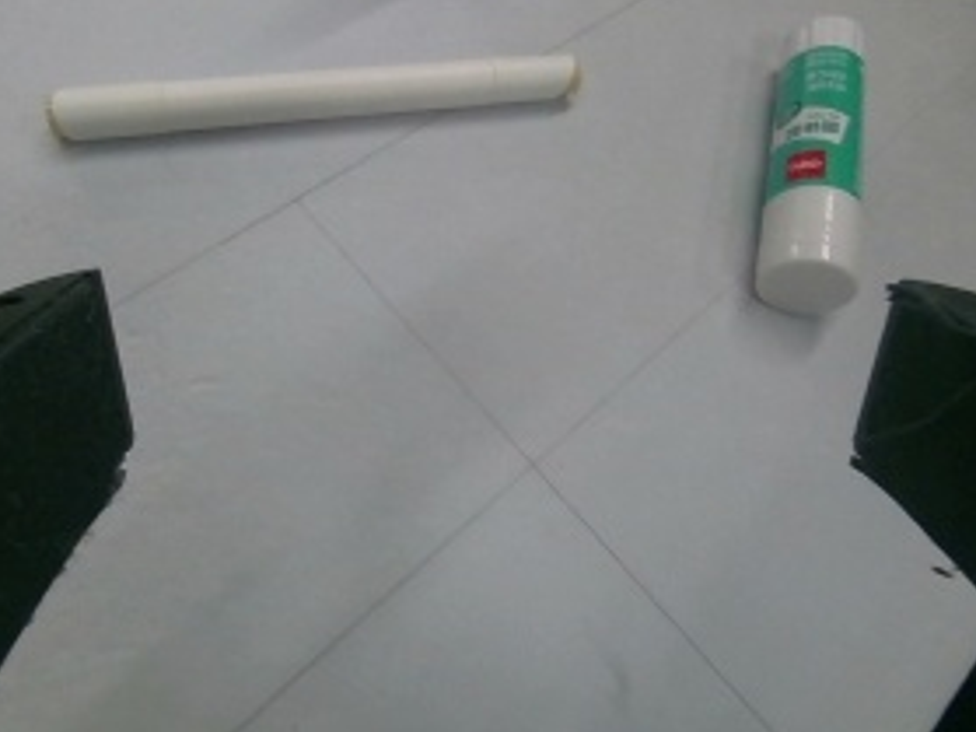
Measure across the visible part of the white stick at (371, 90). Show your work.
Physical span ≈ 14.6 cm
Edge pixels: (50, 116), (580, 74)
Span in the image = √((580 − 50)² + (116 − 74)²) = 532 px
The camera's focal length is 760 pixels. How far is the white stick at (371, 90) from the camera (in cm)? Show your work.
Depth = focal length × physical span / span in the image = 760 × 14.6 / 532 = 20.9 cm
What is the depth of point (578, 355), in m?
0.198
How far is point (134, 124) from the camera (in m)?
0.195
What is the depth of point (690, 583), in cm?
17.9
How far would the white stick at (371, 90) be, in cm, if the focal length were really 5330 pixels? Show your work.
Depth = focal length × physical span / span in the image = 5330 × 14.6 / 532 = 146.3 cm
